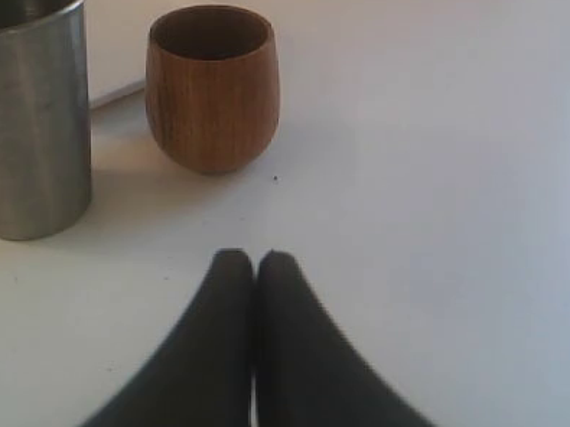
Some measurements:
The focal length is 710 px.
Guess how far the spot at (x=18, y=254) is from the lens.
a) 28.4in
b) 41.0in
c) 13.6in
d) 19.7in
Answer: c
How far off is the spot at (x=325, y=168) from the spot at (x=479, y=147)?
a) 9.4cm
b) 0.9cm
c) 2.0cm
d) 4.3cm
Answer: a
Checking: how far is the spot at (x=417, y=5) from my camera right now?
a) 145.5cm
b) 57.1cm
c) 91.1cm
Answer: b
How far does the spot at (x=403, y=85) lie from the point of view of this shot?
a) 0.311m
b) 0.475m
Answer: b
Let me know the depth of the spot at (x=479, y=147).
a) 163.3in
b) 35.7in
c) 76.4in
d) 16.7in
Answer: d
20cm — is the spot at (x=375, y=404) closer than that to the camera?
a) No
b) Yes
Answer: b
